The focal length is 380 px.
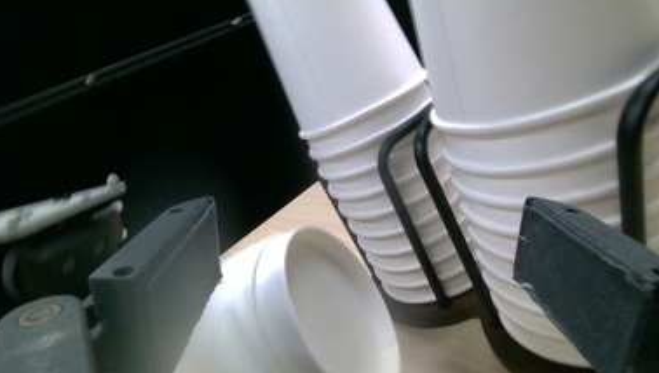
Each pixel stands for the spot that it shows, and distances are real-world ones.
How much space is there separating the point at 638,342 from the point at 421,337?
0.616ft

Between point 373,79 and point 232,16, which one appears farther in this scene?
point 232,16

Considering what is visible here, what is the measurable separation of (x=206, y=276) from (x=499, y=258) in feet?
0.405

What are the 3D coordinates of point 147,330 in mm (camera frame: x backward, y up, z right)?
(-65, -25, -31)

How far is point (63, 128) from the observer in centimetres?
101.2

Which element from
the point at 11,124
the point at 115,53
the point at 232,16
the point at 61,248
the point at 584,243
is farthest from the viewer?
the point at 232,16

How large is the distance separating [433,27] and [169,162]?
117.3cm

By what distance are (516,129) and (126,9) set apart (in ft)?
4.227

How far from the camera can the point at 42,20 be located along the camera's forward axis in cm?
99.4

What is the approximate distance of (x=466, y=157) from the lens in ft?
0.489

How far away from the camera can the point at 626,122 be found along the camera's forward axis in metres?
0.111

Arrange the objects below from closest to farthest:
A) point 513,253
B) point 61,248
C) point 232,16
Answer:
point 513,253 → point 61,248 → point 232,16

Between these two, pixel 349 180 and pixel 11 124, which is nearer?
pixel 349 180

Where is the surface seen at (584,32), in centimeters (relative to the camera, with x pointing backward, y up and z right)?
(-11.3, 4.6, 7.6)

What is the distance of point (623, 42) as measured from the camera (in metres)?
0.113

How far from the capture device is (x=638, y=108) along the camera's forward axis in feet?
0.356

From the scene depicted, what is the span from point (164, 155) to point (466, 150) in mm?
1171

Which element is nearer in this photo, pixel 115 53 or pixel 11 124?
pixel 11 124

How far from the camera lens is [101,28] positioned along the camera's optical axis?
107.5 centimetres

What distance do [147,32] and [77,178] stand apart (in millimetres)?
478

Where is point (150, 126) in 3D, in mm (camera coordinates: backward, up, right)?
(-1146, 181, -538)

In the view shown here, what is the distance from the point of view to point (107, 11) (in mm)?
1085

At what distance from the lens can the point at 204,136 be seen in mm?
1247
